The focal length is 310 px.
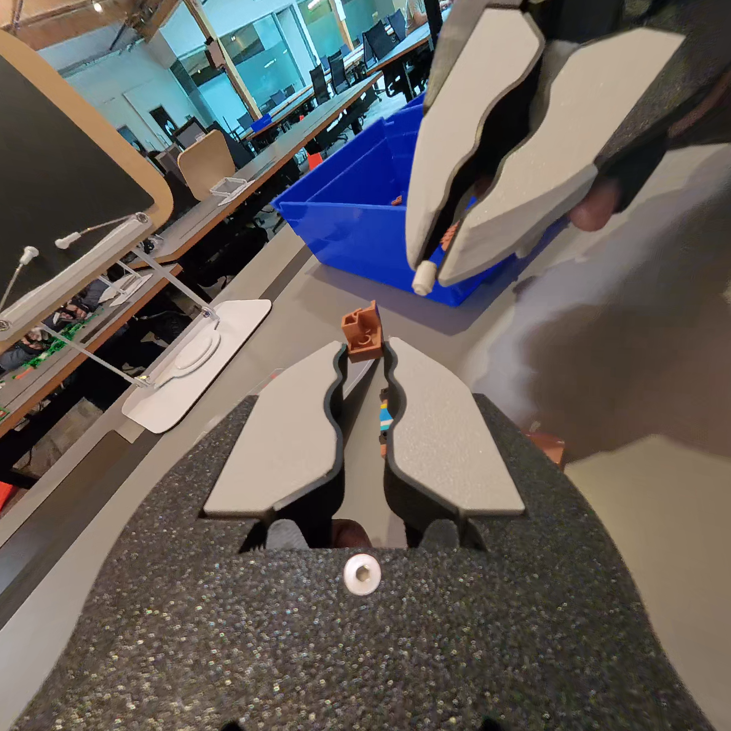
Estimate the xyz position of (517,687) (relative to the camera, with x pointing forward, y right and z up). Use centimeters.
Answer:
(3.9, 1.9, -4.1)

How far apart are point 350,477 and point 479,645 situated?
18.1cm

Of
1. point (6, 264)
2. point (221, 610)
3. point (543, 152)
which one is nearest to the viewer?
point (221, 610)

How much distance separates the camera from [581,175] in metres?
0.094

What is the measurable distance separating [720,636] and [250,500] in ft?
0.574

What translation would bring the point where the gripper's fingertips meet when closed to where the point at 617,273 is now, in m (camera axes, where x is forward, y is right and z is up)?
(0.084, 0.188, 0.059)

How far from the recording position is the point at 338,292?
1.279ft

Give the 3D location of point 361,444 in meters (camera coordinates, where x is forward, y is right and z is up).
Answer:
(0.231, -0.003, -0.060)

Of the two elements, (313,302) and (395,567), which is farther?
(313,302)

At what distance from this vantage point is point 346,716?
3.7 cm

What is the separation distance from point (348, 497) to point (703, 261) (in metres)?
0.285

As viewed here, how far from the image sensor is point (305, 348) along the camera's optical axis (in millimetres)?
341

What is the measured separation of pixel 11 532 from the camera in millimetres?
360

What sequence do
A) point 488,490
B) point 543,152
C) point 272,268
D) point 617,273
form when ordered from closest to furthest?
point 488,490 < point 543,152 < point 617,273 < point 272,268

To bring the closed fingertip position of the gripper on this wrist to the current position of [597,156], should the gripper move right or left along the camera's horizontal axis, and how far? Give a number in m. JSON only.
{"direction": "right", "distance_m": 0.071}

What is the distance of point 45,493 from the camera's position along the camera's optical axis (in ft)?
1.266

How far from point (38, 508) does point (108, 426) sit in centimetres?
11.0

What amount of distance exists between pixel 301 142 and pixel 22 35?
6014mm

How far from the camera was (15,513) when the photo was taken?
0.384 meters

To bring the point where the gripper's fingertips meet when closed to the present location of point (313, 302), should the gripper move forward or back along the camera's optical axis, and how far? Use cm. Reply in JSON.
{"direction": "forward", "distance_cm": 25.8}

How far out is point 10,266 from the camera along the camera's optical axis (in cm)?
32.6

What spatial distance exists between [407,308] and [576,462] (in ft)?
0.640

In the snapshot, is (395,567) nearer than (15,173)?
Yes

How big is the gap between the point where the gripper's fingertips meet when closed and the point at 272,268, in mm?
456

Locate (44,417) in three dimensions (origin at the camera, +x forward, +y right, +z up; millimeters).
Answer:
(1269, -1329, -214)

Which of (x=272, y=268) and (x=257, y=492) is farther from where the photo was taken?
(x=272, y=268)

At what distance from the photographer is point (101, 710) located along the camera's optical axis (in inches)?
1.48
